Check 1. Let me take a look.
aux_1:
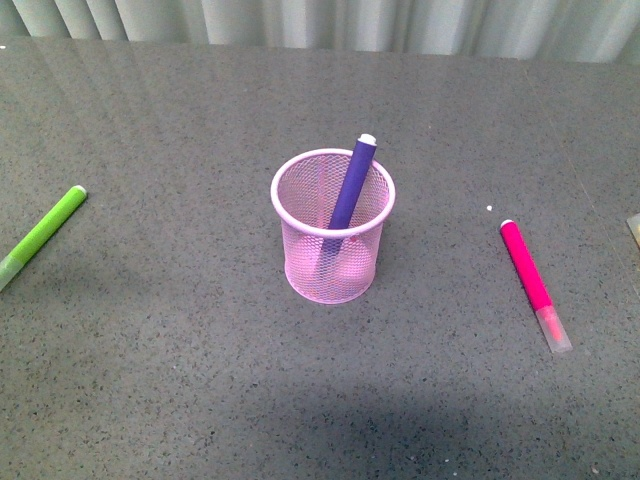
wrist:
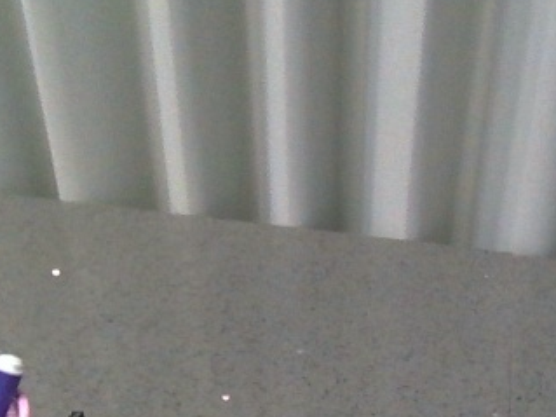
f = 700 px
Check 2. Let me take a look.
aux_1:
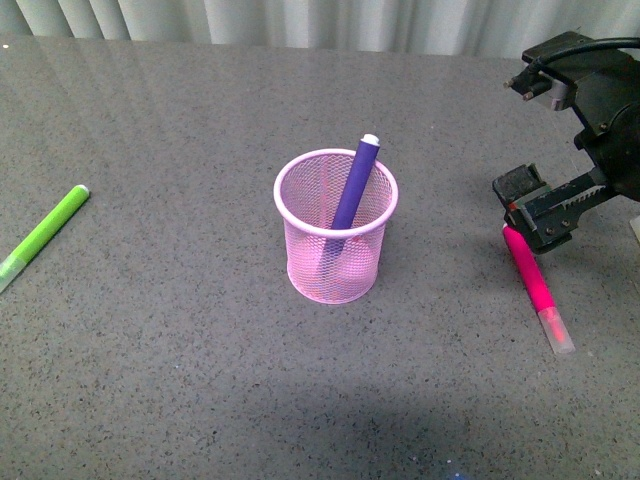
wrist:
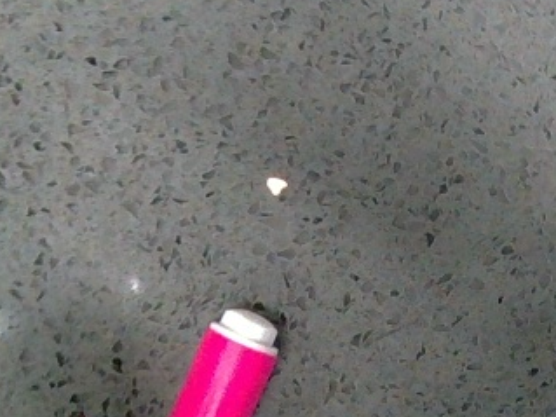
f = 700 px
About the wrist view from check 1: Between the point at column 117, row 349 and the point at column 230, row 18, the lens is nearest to the point at column 117, row 349.
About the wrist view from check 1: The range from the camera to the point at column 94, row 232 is 73 cm.
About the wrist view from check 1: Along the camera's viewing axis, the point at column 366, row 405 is 46 cm out.
